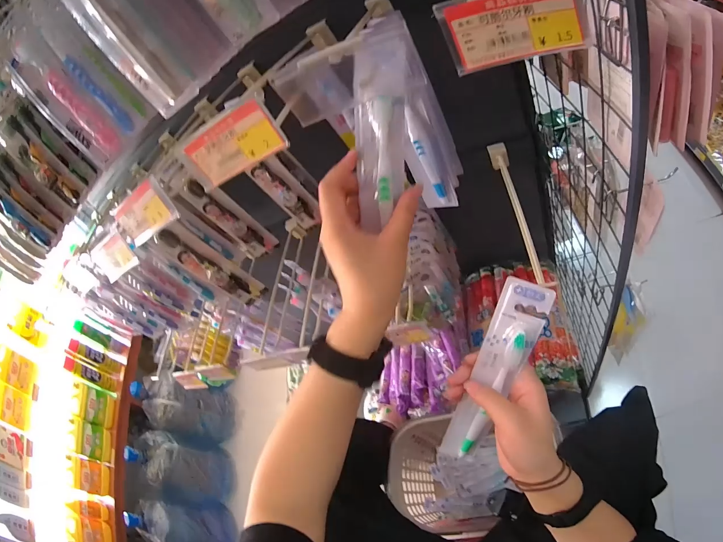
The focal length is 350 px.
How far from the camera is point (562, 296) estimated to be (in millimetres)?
698

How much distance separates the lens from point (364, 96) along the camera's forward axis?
0.242 meters

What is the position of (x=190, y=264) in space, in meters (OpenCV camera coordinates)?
(-0.219, -0.010, 0.408)

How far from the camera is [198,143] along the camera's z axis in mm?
209

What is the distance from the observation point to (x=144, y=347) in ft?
4.823

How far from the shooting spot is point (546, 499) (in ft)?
0.773

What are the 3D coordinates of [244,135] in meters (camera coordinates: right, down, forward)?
(-0.077, -0.084, 0.202)

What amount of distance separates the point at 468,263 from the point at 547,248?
7.97 inches

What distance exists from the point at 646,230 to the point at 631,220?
113 millimetres

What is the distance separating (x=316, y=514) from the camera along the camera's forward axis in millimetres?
260

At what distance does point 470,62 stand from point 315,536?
379 mm

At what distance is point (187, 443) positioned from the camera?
1125 mm

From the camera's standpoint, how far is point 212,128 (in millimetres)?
198

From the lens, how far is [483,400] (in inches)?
10.21

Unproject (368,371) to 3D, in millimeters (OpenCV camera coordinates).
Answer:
(5, 88, 302)

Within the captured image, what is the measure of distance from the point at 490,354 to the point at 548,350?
0.423 metres

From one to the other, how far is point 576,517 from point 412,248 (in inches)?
16.21
